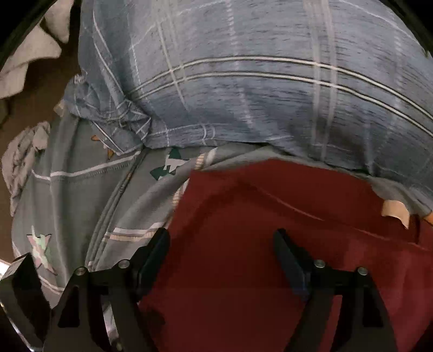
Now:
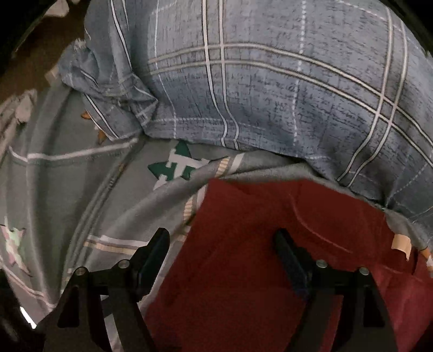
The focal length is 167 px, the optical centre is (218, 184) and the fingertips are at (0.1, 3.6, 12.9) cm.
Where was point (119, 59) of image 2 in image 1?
[113, 90]
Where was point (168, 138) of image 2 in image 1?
[163, 147]
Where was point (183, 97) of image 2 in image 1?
[167, 112]
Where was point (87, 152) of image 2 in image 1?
[100, 167]
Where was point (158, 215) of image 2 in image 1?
[155, 207]
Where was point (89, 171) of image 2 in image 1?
[103, 182]
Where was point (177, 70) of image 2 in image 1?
[157, 92]
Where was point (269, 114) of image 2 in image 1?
[226, 111]
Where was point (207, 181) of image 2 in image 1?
[190, 174]
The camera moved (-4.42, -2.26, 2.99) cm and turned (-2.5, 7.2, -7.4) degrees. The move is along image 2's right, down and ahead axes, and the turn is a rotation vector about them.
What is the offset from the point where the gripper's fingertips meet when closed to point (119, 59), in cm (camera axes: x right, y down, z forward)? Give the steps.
In image 1: (113, 90)
Lens distortion: too large to triangulate
Estimated depth ≈ 12.9 cm
Right of the camera ≈ -11.7 cm
Down from the camera ≈ -14.7 cm
Offset = (right, down, depth) − fingertips = (-11.7, -14.7, 12.9) − (0.1, 3.6, 12.9) = (-11.8, -18.3, 0.0) cm
Would closing now pinch that exact spot? no
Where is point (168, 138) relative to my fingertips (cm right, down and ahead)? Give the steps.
In image 1: (163, 147)
Lens distortion: small
Without the rotation = (163, 147) rotated by (2.5, -7.2, 7.4) degrees = (144, 129)
Parallax in x = 144 − 168 = -24 px
Pixels from centre = 144 − 218 = -74 px
Depth = (focal length × move right − pixels from centre × move ahead) ÷ parallax = (167 × (-4.42) − (-74) × 2.99) ÷ (-24) = (-738.14 − (-221.26)) ÷ (-24) = -516.88 ÷ (-24) = 21.5 cm
Right of the camera ≈ -6.9 cm
Down from the camera ≈ -6.3 cm
Offset = (right, down, depth) − fingertips = (-6.9, -6.3, 21.5) − (0.1, 3.6, 12.9) = (-7.0, -9.9, 8.6) cm
Would closing now pinch that exact spot? no
